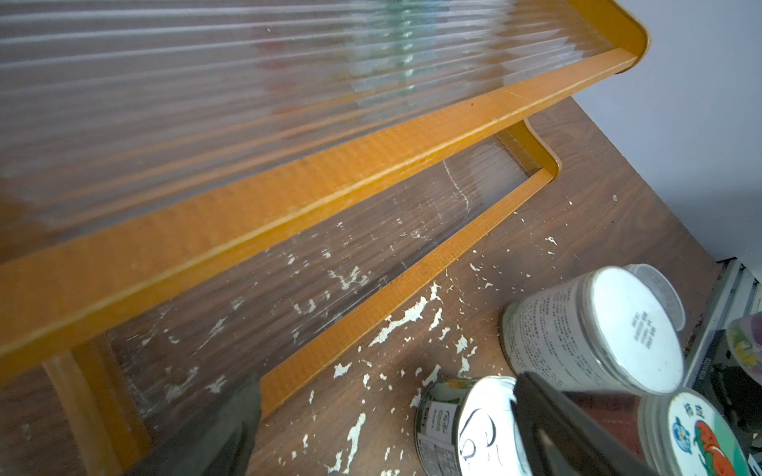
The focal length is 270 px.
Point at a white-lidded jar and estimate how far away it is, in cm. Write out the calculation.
Position in the image: (588, 333)
Edges: (590, 390), (596, 270)
Size in the image = √((596 − 590)² + (390 − 270)²) = 120 px
Physical size ≈ 8.5 cm
Distance from the camera = focal length × physical size ÷ size in the image = 270 × 8.5 ÷ 120 = 19.1 cm
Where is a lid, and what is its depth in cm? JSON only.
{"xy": [631, 323], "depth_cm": 19.2}
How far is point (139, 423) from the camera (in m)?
0.158
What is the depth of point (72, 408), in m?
0.127
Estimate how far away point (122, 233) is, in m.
0.063
